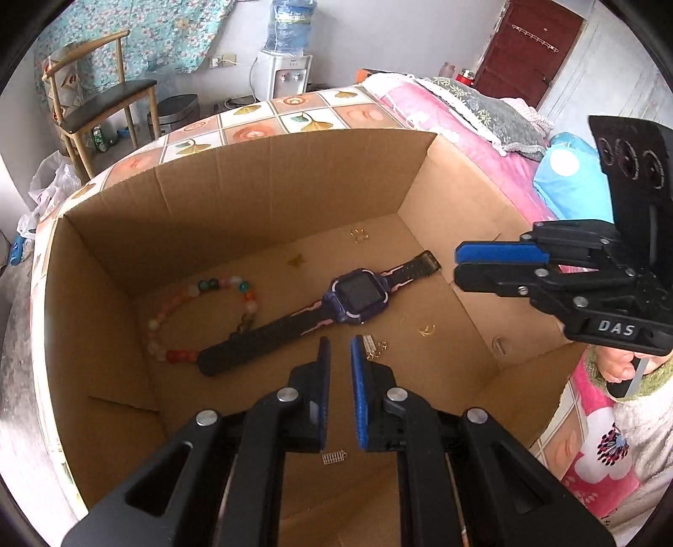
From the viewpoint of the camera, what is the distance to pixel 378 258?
0.240 meters

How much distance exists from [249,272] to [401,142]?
0.539ft

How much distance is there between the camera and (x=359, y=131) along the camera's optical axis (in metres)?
0.158

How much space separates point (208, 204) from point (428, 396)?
21.4 centimetres

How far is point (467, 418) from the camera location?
6.3 cm

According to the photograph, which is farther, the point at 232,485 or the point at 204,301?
the point at 204,301

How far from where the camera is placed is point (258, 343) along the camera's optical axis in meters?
0.172

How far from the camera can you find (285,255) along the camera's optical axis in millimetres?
220

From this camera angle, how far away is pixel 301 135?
0.141m

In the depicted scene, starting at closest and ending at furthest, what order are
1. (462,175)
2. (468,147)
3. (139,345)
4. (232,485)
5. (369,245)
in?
(232,485) < (139,345) < (462,175) < (369,245) < (468,147)

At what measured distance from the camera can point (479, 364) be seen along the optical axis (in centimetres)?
20.7

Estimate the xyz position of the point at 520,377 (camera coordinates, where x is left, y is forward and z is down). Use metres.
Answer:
(-0.148, 0.159, 0.076)

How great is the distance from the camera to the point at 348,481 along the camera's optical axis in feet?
0.467

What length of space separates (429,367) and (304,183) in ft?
0.574

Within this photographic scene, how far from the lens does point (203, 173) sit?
12.8 cm

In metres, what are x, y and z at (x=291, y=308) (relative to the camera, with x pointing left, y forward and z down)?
(0.035, 0.198, 0.019)

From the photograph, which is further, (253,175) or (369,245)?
(369,245)

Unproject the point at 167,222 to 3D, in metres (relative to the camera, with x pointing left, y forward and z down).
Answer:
(0.108, 0.137, -0.039)

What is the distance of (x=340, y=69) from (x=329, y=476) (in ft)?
6.486

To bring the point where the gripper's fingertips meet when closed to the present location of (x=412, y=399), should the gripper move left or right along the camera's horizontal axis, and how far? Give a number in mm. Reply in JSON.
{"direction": "right", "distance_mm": 24}

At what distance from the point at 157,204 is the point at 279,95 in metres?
1.536

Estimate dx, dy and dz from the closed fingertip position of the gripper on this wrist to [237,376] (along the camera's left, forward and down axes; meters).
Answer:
(0.069, 0.033, 0.030)

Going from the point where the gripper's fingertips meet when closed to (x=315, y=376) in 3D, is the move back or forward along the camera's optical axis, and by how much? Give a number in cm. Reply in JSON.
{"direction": "back", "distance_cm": 4.0}

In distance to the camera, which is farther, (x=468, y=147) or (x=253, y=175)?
(x=468, y=147)

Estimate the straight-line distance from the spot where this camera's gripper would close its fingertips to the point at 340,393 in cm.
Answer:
6.3

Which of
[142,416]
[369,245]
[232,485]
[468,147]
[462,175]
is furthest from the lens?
[468,147]

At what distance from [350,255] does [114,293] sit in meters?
0.200
